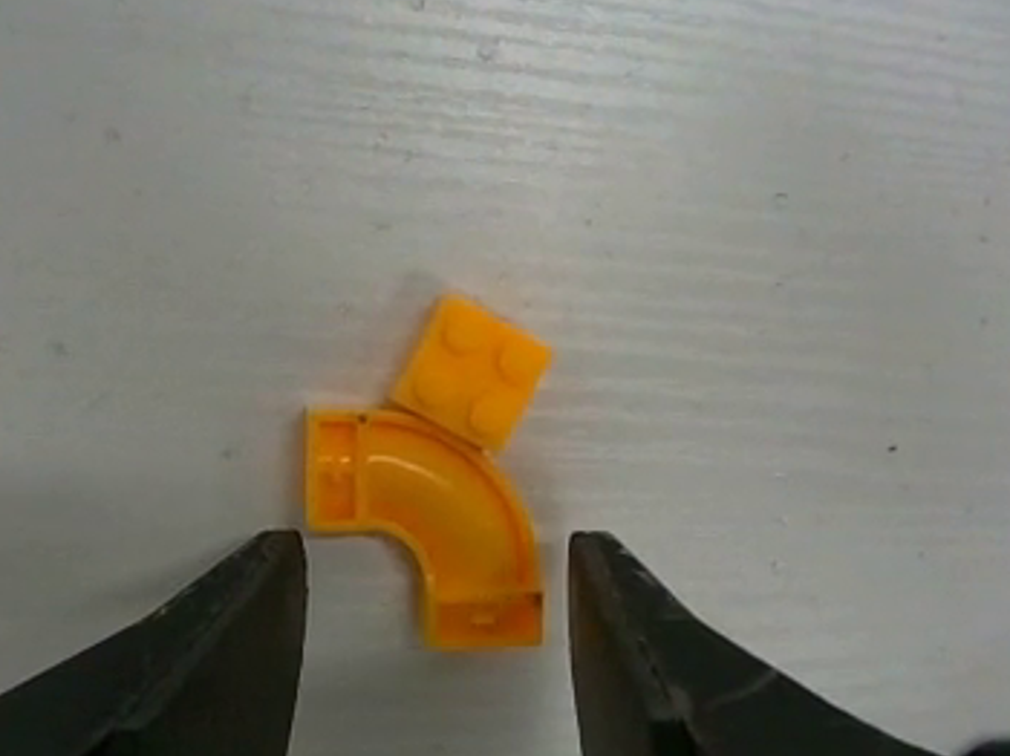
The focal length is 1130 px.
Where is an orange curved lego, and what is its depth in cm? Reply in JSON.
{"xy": [422, 523], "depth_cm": 15.2}
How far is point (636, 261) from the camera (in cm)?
15.9
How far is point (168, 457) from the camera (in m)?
0.149
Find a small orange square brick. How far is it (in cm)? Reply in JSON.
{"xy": [471, 365], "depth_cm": 15.1}
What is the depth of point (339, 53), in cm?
14.8
